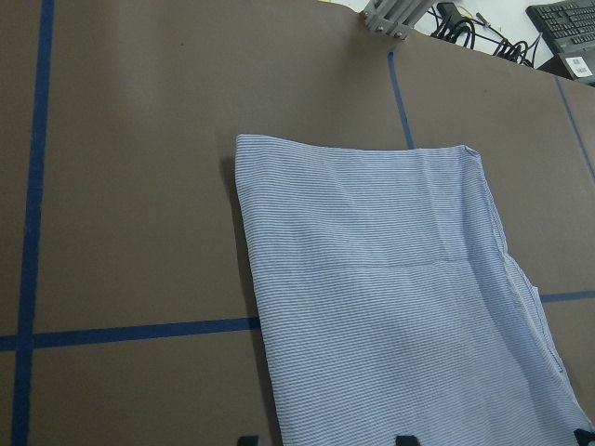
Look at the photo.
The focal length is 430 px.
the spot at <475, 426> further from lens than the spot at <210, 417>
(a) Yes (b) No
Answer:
a
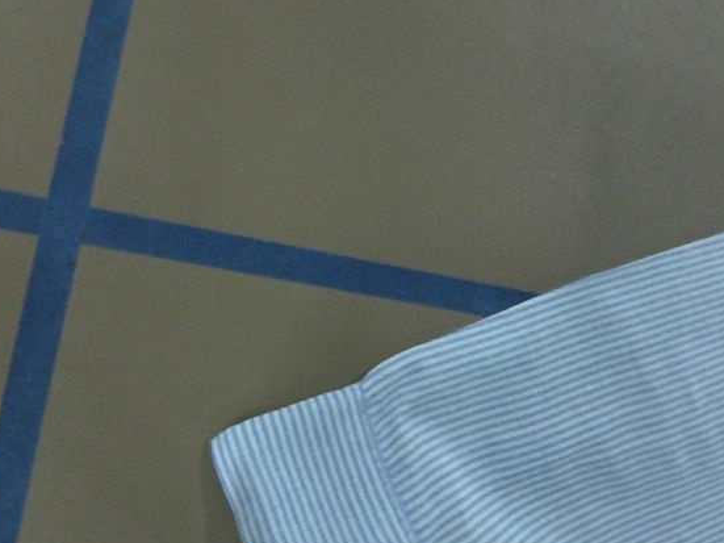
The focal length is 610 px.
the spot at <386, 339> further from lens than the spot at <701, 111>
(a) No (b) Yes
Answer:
a
